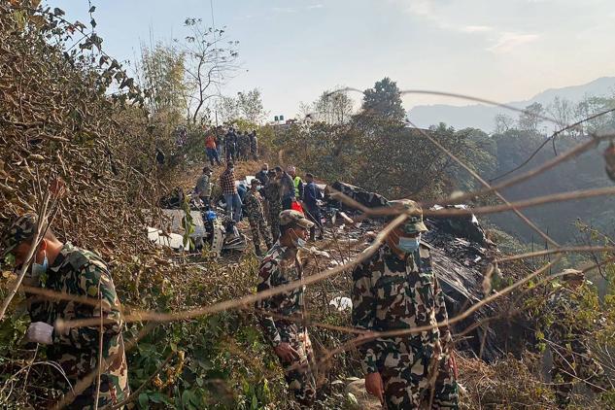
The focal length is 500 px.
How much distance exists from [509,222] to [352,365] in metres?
24.3

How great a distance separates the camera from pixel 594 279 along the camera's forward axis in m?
3.89

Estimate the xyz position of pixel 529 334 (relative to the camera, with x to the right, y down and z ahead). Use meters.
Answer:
(3.13, 1.82, 6.98)

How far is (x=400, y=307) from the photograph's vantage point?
111 inches

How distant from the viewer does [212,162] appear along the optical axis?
1722 centimetres

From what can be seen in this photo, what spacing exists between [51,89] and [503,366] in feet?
14.0

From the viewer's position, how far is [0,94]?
9.59ft

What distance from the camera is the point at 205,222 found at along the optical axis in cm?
777

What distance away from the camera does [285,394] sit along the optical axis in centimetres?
333

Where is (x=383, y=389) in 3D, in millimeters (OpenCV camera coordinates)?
(438, 1065, 2871)

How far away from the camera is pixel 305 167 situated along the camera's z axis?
17016mm

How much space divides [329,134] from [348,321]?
544 inches

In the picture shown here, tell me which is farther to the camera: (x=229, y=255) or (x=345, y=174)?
(x=345, y=174)

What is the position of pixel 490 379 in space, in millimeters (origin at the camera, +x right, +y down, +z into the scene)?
(1513, 1445, 4113)

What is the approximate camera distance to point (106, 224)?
3426 millimetres

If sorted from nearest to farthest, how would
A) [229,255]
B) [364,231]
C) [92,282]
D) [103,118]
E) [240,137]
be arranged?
[92,282] → [103,118] → [229,255] → [364,231] → [240,137]

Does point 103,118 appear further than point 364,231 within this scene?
No

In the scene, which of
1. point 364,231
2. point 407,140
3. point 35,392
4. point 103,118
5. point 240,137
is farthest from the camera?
point 240,137

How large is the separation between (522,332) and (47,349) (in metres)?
6.65

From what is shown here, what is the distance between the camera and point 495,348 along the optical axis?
6953mm

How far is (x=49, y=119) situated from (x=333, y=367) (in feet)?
9.07

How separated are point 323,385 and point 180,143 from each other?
1155cm
